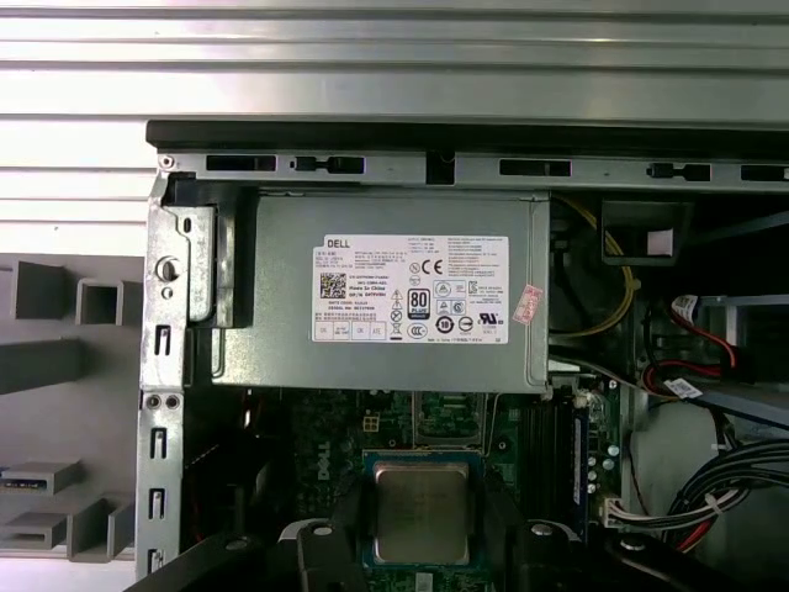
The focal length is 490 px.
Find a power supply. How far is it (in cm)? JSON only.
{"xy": [384, 297], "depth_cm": 19.3}
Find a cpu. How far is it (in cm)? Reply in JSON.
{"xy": [422, 511], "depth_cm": 15.0}
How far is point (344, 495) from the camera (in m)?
0.136
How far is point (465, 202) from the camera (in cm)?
19.3
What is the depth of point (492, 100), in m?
0.353
